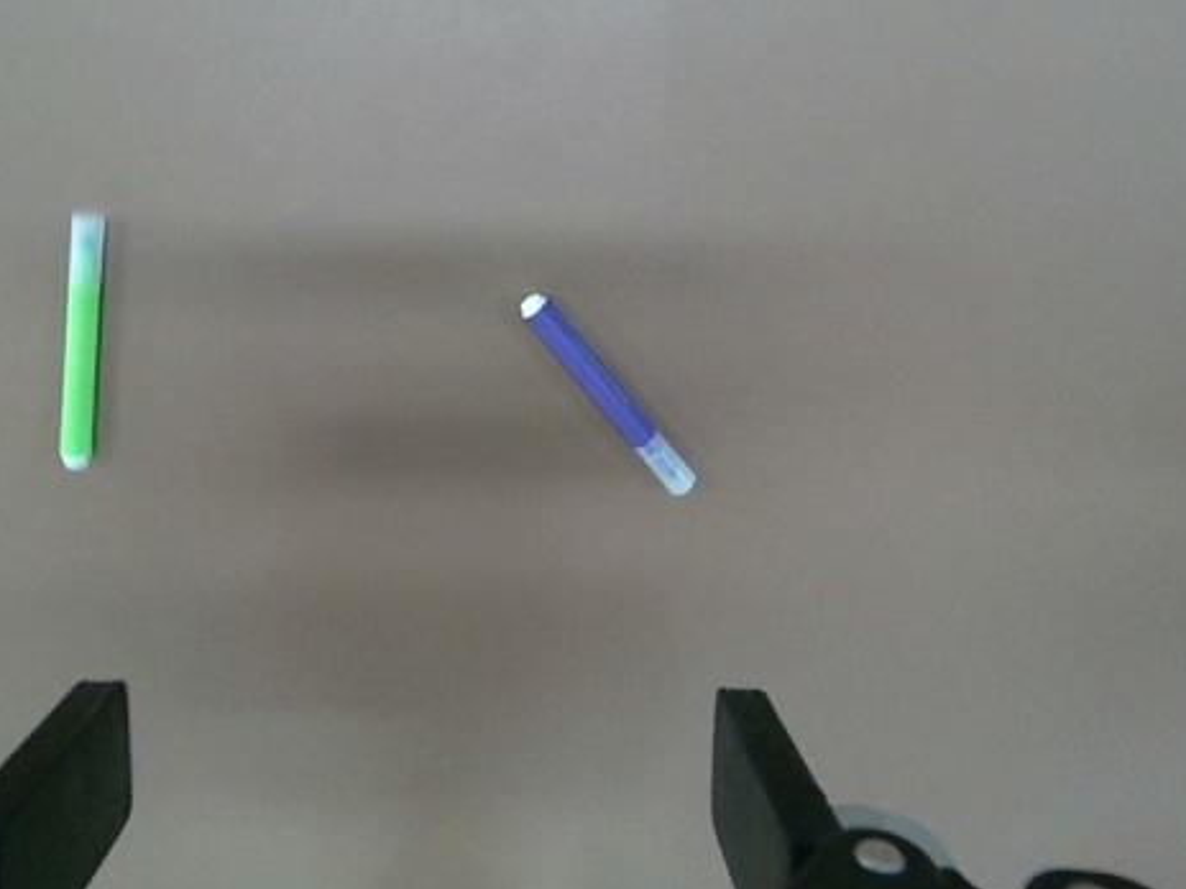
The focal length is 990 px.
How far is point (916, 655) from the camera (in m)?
0.554
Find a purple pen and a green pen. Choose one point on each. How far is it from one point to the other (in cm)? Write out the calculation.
Purple pen: at (540, 312), depth ≈ 49.5 cm
Green pen: at (80, 387), depth ≈ 50.5 cm
Offset across the image ≈ 23.7 cm
Depth offset = 50.5 - 49.5 = 1.0 cm
Total distance = sqrt(offset across the image^2 + depth offset^2) = sqrt(23.7^2 + 1.0^2) = 23.7 cm
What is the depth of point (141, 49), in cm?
46.7
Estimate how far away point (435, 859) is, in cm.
59.1
